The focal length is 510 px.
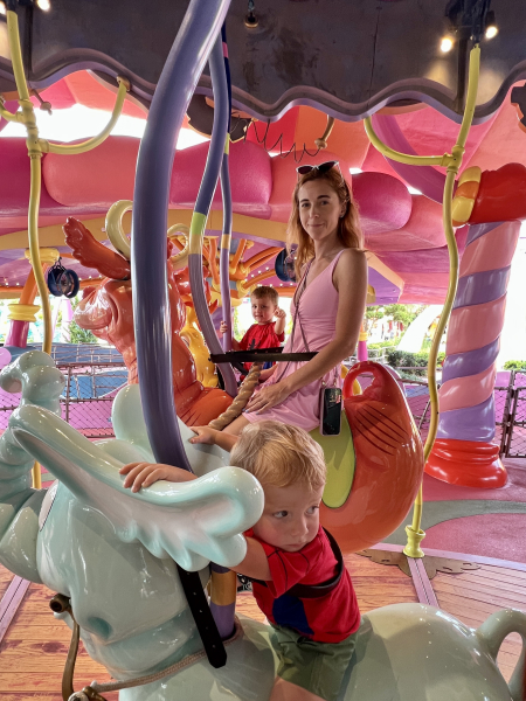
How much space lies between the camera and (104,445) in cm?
56

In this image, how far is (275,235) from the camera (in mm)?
4762

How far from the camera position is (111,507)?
0.48m

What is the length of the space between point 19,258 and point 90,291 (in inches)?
208

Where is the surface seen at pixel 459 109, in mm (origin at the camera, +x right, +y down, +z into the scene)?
(587, -714, 1581)

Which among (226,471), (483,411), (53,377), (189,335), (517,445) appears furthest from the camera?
(517,445)

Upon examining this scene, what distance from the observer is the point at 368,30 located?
155cm

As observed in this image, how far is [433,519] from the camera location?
111 inches

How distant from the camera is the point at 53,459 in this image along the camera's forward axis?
1.51ft

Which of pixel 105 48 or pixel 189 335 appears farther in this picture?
pixel 189 335

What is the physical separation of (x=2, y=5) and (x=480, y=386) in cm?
321

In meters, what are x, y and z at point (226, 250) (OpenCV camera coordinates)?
(-0.10, -0.28, 1.47)

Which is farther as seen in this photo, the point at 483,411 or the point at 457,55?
the point at 483,411

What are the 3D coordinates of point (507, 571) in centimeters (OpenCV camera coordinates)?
(104, 94, 213)

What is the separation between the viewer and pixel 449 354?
359 centimetres

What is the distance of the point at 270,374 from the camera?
1197 millimetres

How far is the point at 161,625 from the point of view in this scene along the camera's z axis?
1.88 feet

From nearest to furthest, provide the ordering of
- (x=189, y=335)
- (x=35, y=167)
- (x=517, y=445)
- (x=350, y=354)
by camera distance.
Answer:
(x=350, y=354), (x=35, y=167), (x=189, y=335), (x=517, y=445)

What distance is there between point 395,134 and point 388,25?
112cm

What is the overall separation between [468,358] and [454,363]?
103 mm

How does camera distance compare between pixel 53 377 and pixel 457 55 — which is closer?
pixel 53 377

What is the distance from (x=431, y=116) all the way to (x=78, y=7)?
2.94 metres

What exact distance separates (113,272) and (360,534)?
98 centimetres
